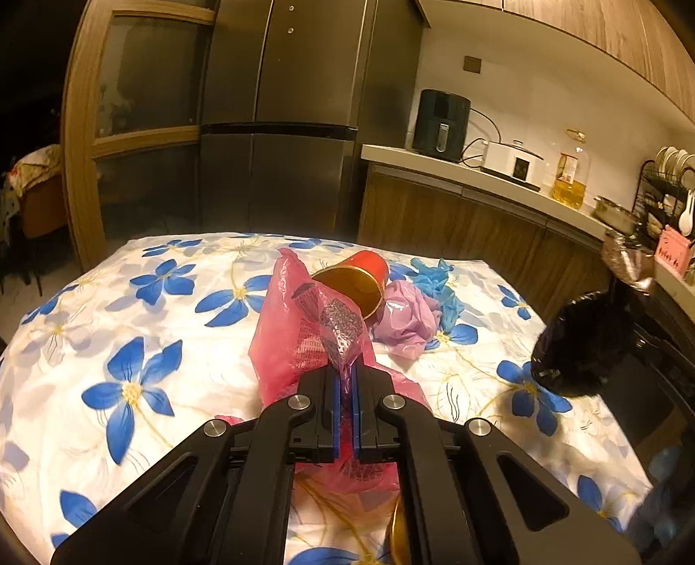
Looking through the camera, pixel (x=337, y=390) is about 8 cm away.
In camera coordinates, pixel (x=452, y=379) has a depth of 22 cm.
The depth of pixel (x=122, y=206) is 80 cm.
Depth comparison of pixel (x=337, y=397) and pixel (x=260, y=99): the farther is pixel (x=260, y=99).
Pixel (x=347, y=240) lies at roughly 96 cm from the camera.
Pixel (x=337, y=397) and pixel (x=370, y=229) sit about 90 cm from each other.
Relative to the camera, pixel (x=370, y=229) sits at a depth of 95 cm.
